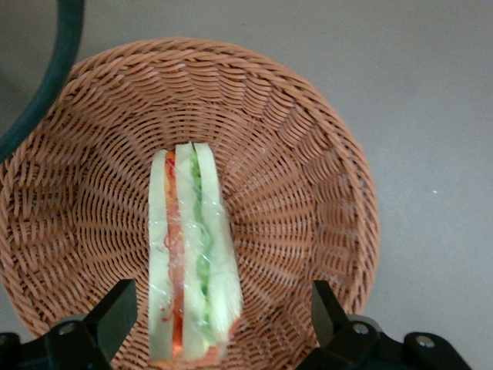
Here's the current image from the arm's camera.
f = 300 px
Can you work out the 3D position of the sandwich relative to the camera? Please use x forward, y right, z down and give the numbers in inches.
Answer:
6.6, -1.2, 2.5
